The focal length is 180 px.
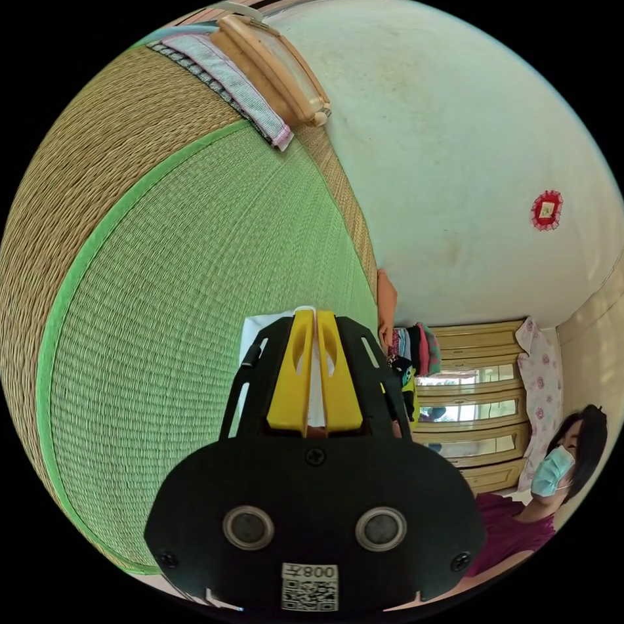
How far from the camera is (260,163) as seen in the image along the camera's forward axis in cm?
21.5

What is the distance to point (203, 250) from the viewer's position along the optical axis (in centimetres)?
14.9

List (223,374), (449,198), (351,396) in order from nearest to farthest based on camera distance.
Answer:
(351,396)
(223,374)
(449,198)

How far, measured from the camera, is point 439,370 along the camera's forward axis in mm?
1199

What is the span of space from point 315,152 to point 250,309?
18.36 inches

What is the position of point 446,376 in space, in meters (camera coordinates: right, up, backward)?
(1.319, -0.620, -1.455)

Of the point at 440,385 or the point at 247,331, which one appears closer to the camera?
the point at 247,331

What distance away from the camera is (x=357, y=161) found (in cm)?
53.9

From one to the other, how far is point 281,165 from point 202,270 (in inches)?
9.69

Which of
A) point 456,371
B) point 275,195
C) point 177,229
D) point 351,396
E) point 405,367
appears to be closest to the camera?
point 351,396

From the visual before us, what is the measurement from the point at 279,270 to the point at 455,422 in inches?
79.80

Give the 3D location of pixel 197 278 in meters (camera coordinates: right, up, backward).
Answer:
(-0.101, 0.030, -0.143)

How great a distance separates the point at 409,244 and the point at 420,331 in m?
0.788

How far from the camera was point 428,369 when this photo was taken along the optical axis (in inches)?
49.27

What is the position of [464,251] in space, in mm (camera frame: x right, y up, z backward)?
(855, 347, -794)

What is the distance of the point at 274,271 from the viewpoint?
241 mm

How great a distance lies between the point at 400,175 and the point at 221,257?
0.743 m

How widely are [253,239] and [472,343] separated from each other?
6.947ft

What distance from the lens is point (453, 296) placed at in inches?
47.30

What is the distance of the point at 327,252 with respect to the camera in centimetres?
40.4

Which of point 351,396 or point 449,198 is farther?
point 449,198

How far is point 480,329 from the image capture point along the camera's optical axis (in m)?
1.430

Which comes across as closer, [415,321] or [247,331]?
[247,331]
